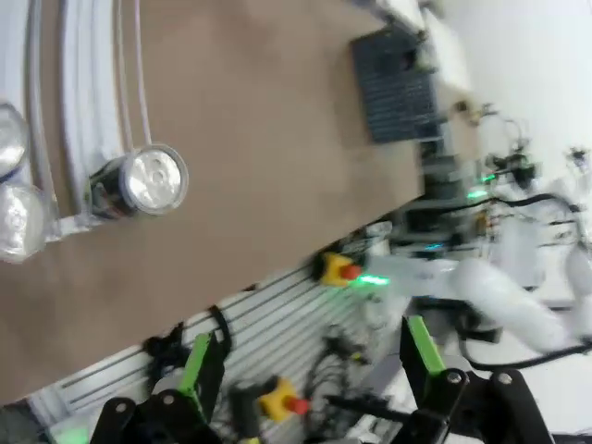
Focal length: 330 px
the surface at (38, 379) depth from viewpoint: 25.9cm
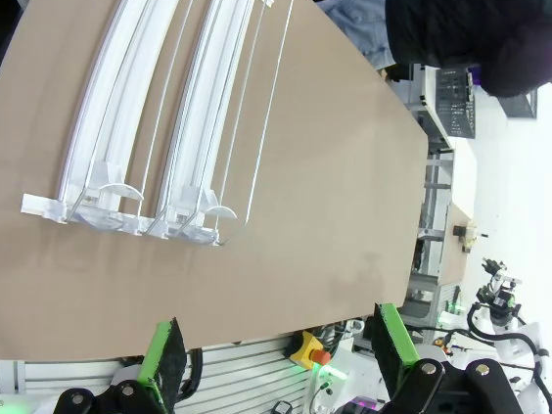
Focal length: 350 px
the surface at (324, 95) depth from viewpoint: 62.5cm
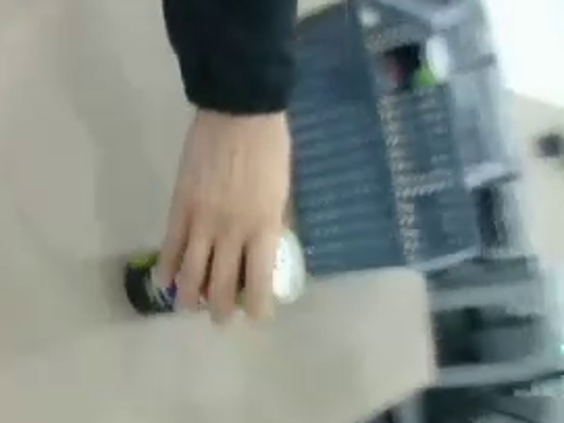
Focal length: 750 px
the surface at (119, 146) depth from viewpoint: 62.4cm
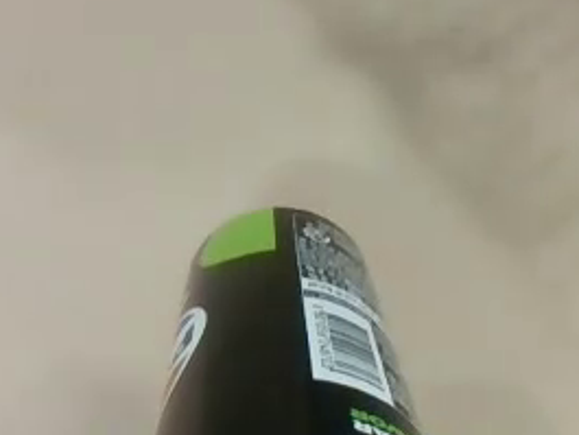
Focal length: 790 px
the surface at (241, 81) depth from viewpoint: 35.0cm
